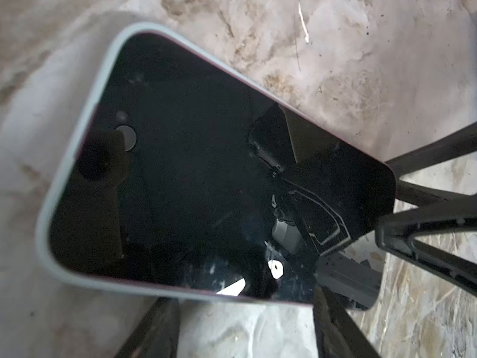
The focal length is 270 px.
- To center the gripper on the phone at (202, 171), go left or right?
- Left!
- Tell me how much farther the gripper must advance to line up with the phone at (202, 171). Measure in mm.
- Looks like 26 millimetres.
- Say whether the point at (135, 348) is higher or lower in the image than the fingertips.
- The point at (135, 348) is lower in the image.
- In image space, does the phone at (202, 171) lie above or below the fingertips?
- In the camera image, the phone at (202, 171) is above the fingertips.
